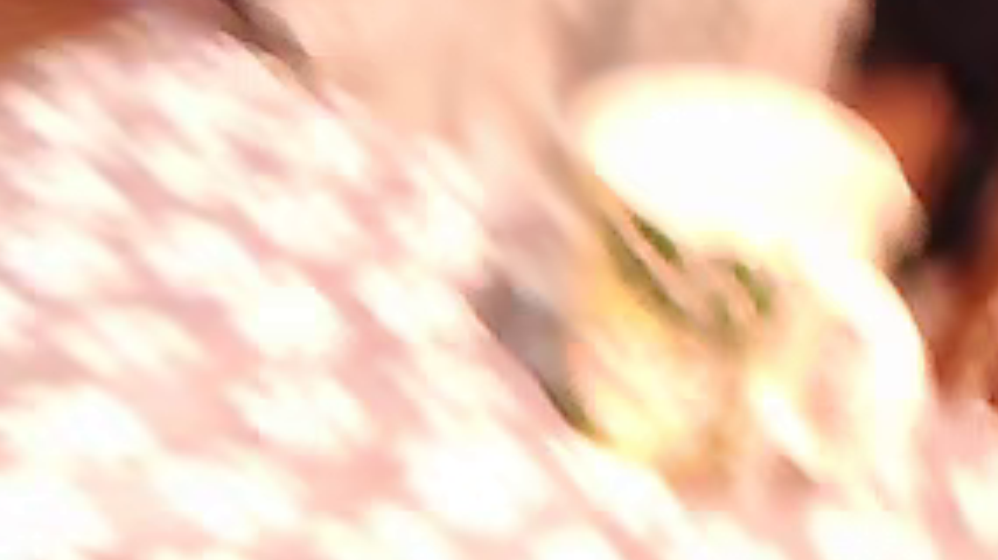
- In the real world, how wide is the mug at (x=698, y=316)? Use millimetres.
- Around 74 millimetres, I'd say.
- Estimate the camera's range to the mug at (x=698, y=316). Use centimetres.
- The mug at (x=698, y=316) sits about 38.1 centimetres away.
